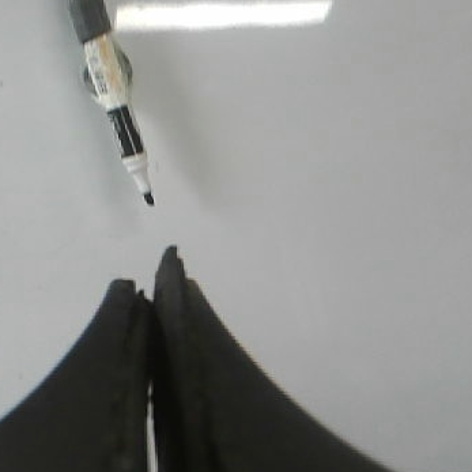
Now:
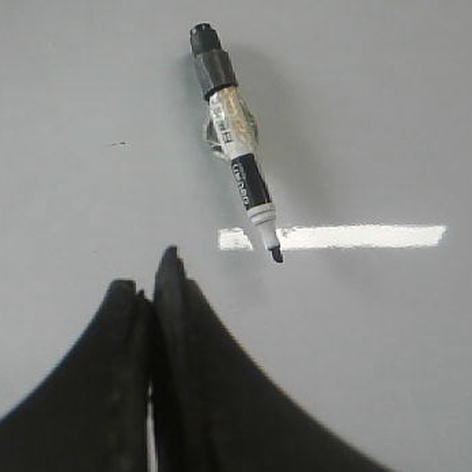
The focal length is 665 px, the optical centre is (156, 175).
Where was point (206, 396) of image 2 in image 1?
on the gripper
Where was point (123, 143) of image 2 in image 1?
out of view
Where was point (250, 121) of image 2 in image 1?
[125, 66]
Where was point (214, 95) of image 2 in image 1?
[89, 43]
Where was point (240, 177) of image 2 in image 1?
[114, 128]
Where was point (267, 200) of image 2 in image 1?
[139, 150]
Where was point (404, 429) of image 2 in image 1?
[254, 324]
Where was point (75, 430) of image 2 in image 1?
on the gripper
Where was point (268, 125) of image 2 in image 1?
[143, 63]
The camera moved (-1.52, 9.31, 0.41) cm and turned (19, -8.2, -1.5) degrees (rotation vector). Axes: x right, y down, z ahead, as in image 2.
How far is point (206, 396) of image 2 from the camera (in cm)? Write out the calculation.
In image 1: it moves with the camera, so can't triangulate
Depth ≈ 8.0 cm
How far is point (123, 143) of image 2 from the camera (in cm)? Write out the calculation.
In image 1: out of view, so can't triangulate
Depth ≈ 38.3 cm
